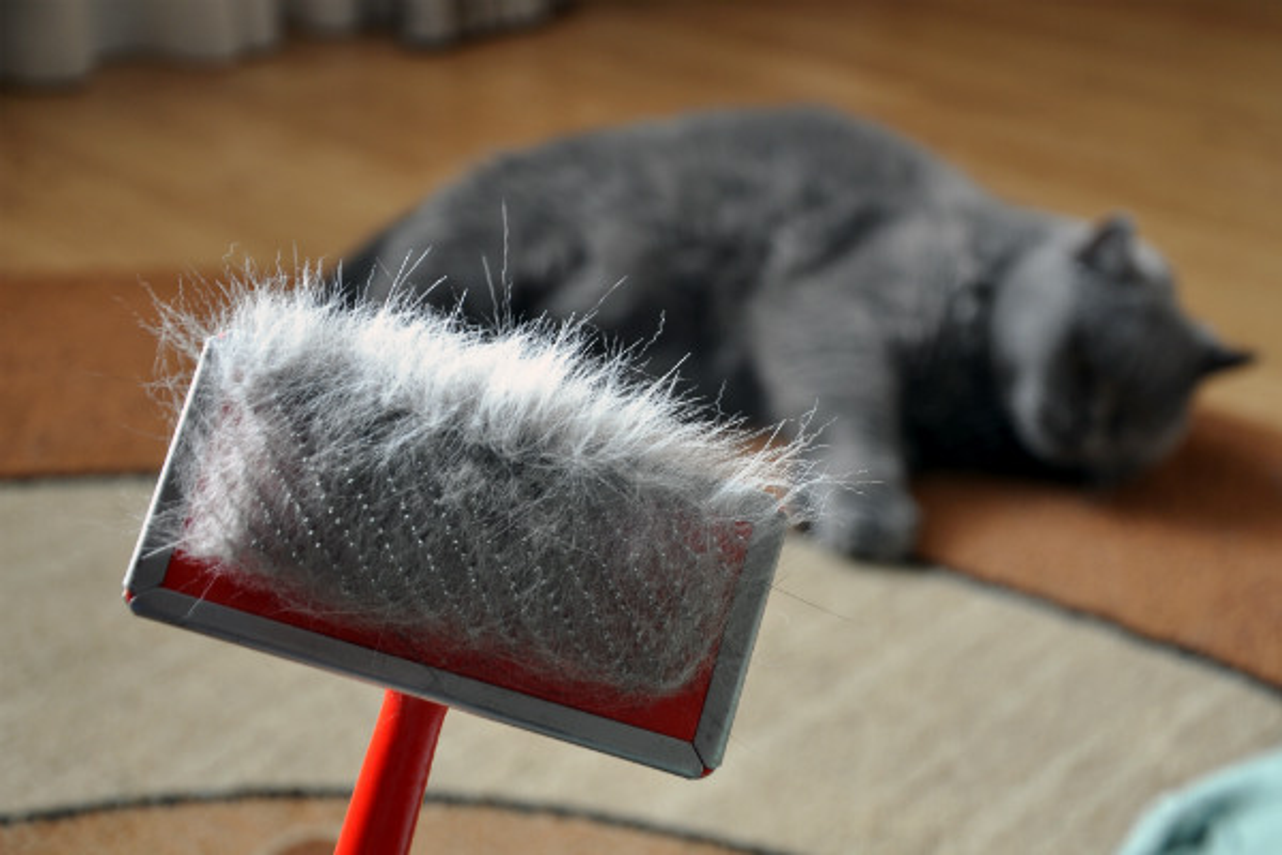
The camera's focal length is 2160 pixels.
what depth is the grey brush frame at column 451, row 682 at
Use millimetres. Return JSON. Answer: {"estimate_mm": 397}
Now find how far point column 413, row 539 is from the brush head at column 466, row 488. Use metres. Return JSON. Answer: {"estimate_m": 0.014}
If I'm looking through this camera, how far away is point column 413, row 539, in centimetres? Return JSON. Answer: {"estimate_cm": 39.5}
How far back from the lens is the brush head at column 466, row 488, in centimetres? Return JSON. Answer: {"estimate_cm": 39.3}
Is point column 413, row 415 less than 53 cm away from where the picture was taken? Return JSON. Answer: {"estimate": true}
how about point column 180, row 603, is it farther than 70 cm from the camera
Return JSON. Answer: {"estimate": false}
